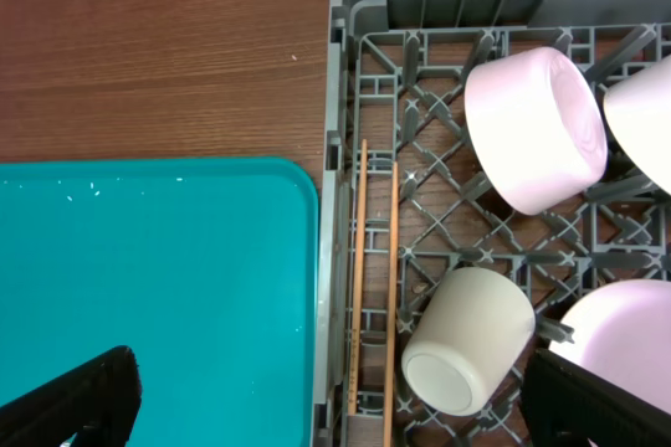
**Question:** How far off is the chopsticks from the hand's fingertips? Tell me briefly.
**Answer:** It's 26.1 cm.

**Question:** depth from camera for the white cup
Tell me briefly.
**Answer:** Roughly 24.8 cm from the viewpoint.

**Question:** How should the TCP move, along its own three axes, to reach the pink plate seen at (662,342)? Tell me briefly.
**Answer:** It's 20.9 cm right, 10.2 cm down and 12.7 cm forward.

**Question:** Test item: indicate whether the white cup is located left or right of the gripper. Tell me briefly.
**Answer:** Should be right.

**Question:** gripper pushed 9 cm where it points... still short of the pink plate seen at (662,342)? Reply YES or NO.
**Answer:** YES

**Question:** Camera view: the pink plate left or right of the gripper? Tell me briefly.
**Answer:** For the pink plate, it's right.

